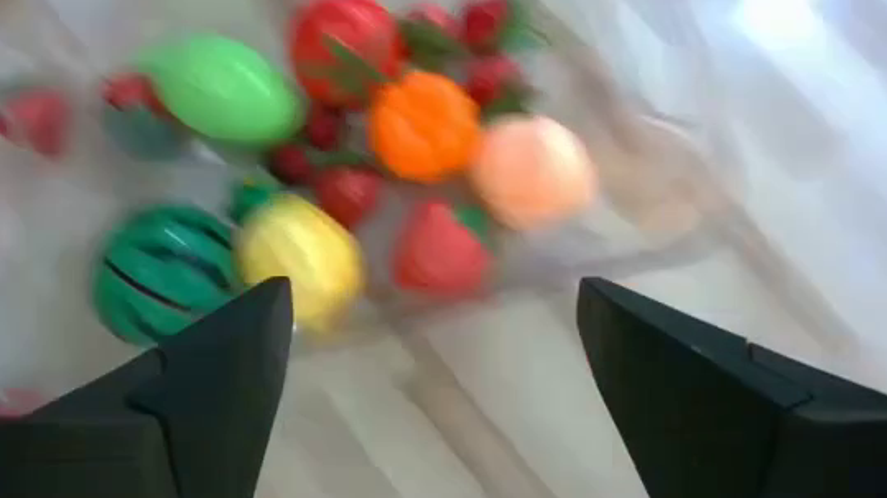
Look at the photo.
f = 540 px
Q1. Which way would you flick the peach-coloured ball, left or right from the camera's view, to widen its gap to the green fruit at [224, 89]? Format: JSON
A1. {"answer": "right"}

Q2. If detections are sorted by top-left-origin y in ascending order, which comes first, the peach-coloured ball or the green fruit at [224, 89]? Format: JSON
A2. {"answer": "the green fruit"}

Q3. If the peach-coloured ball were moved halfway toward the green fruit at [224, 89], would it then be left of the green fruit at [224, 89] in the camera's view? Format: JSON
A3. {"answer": "no"}

